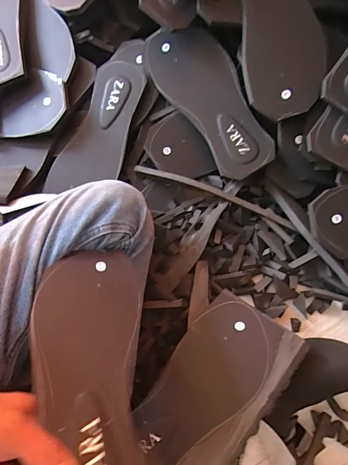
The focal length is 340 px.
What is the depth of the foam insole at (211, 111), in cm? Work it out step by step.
Endpoints: (164, 30), (257, 170)
True span ≈ 23.9 cm
Span in pixels = √((257 - 164)² + (170 - 30)²) = 168 px
Depth = focal length × true span / span in pixels = 340 × 23.9 / 168 = 48.4 cm
